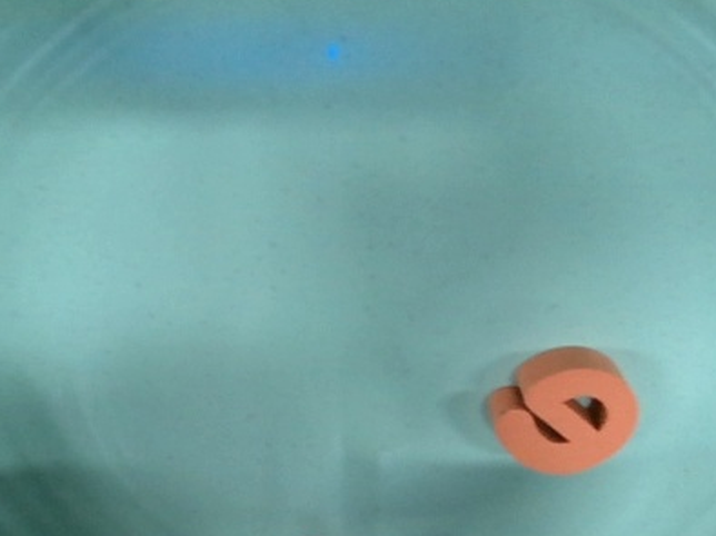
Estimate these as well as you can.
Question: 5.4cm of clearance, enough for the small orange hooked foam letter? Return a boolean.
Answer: true

